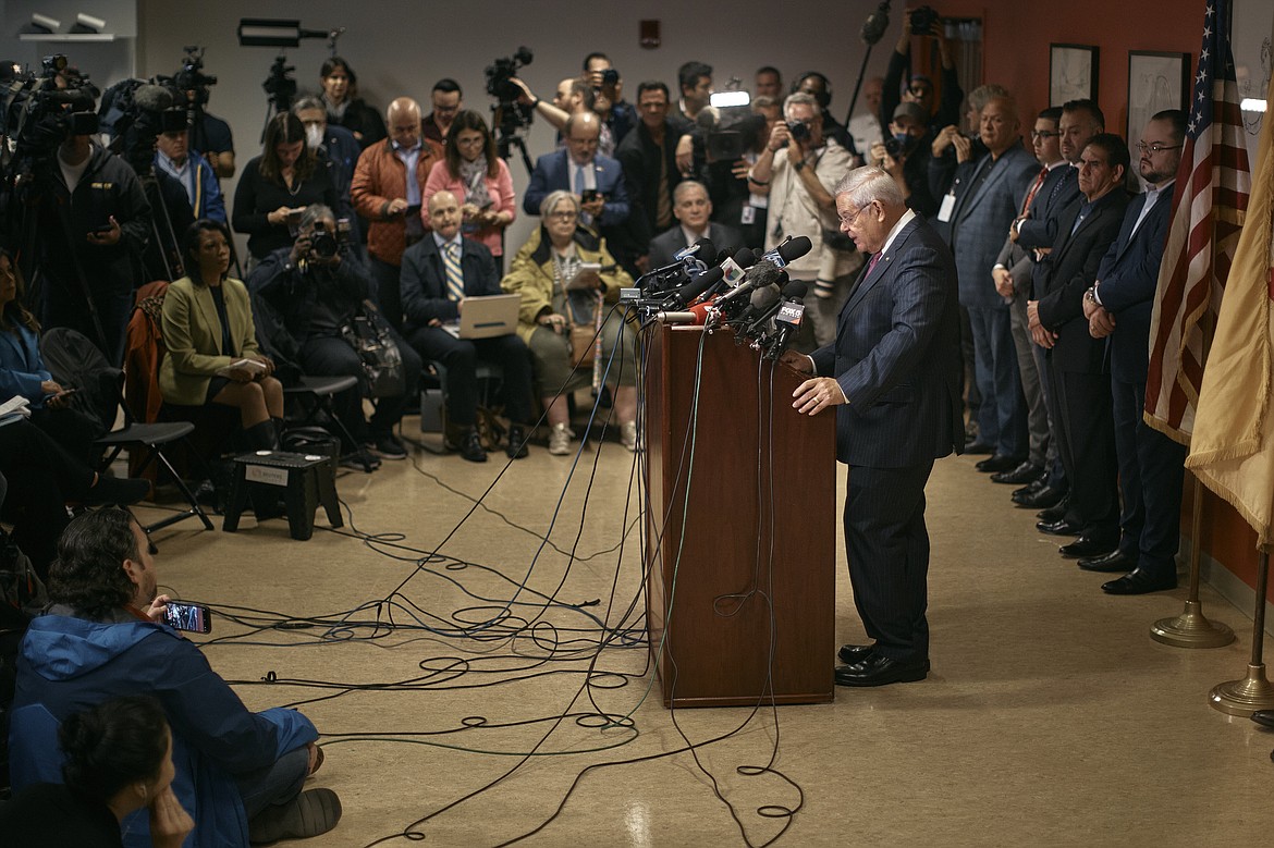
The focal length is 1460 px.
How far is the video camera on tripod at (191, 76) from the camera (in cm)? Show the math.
Opposite edges: (202, 47), (182, 92)
Real size ≈ 26.2 cm
Size in pixels = √((202 − 182)² + (92 − 47)²) = 49 px
Depth = focal length × real size ÷ size in pixels = 1460 × 26.2 ÷ 49 = 780.7 cm
